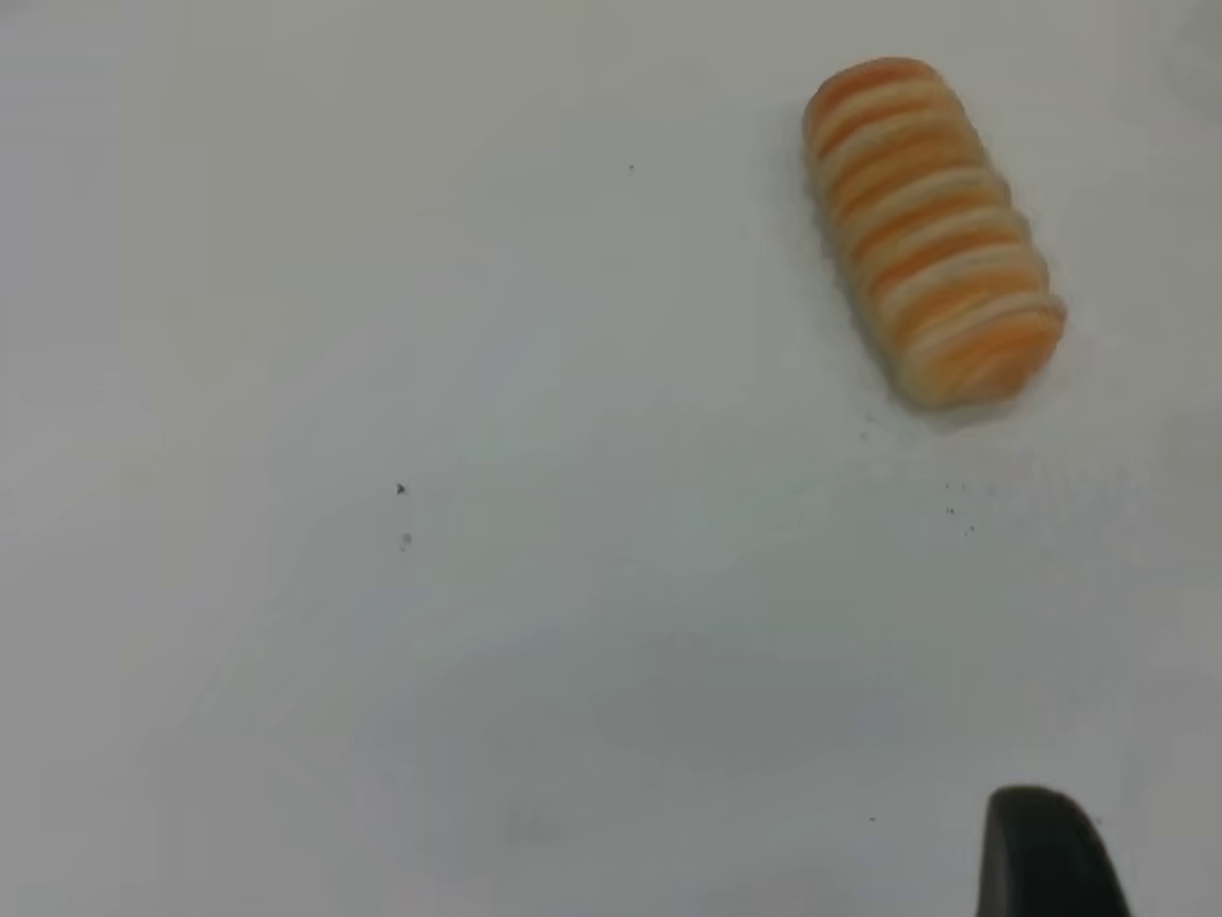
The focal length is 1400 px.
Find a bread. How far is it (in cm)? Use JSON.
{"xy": [933, 230], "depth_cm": 47.1}
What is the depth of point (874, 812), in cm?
44.3
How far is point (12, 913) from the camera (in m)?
0.450
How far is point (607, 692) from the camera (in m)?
0.467
